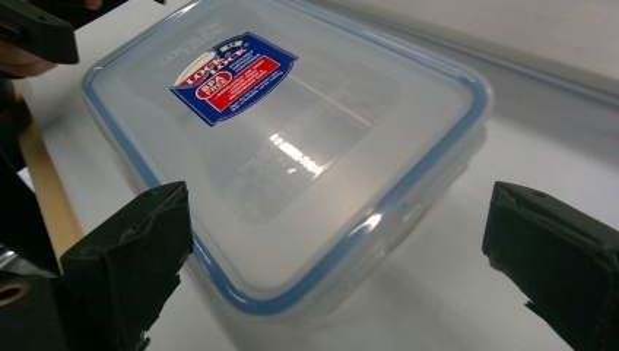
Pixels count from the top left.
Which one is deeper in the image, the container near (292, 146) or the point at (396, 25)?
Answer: The point at (396, 25), it's more distant.
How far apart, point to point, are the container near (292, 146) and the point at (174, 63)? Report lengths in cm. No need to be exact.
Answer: Best guess: 9 centimetres.
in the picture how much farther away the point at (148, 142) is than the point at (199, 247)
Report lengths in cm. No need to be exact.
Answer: It's 3 centimetres farther away.
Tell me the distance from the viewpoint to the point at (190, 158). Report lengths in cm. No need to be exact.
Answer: Its depth is about 13 centimetres.
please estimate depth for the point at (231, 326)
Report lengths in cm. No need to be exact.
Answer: I'd estimate 16 centimetres.
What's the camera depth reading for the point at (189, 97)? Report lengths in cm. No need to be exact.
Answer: 15 centimetres or so.
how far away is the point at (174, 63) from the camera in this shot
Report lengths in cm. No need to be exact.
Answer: Around 17 centimetres.
